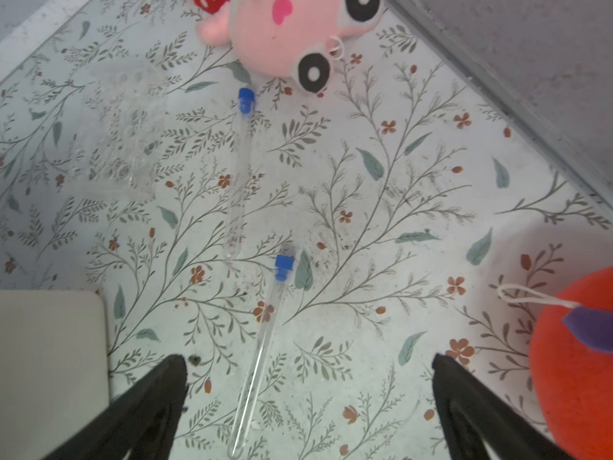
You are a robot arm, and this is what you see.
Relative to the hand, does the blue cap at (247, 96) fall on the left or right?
left
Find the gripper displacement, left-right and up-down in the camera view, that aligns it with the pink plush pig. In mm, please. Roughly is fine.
left: 16, then up: 120
